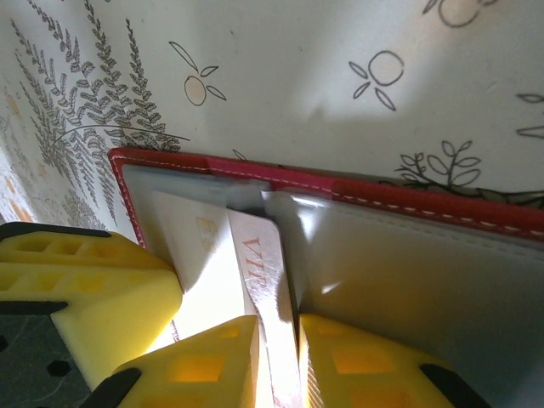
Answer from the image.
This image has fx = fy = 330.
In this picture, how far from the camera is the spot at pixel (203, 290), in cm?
About 11.6cm.
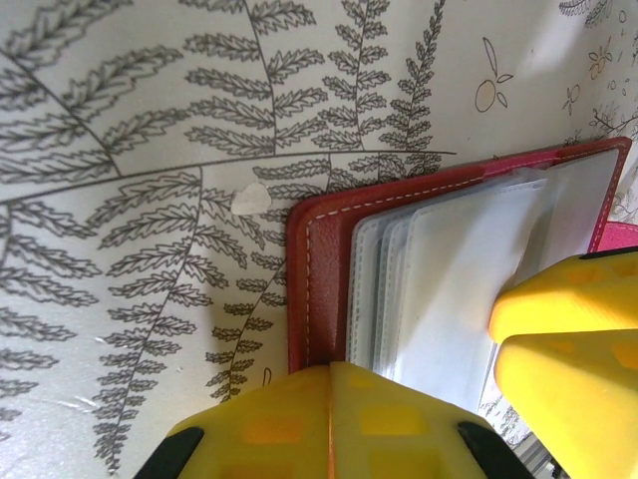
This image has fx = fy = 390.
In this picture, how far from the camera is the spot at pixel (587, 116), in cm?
About 13.9cm.
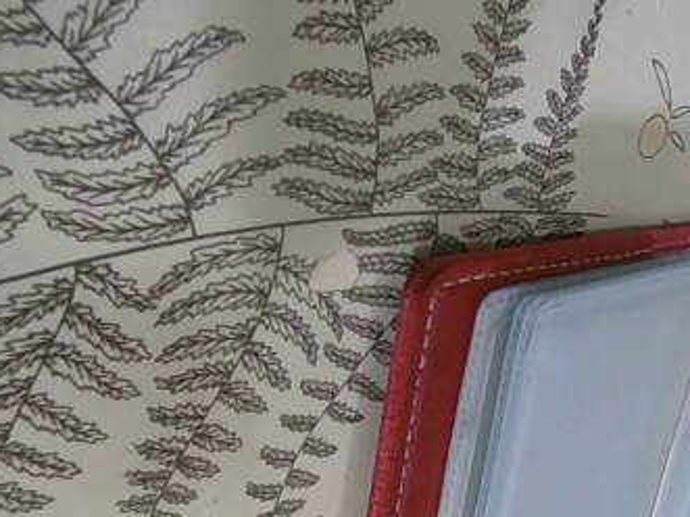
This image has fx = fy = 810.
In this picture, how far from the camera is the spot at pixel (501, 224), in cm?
About 12.1cm.
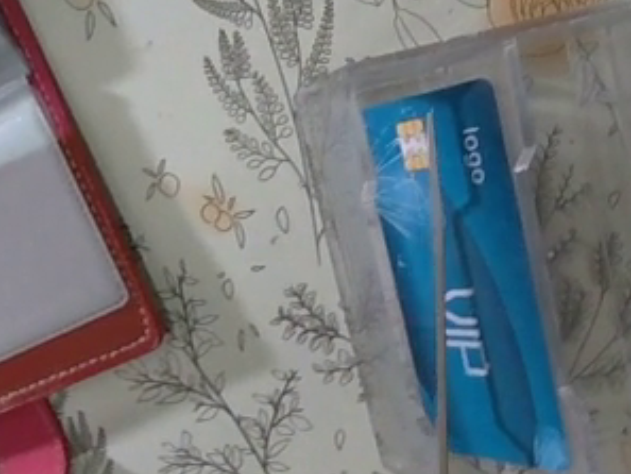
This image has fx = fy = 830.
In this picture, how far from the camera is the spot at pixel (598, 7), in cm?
About 19.8cm.
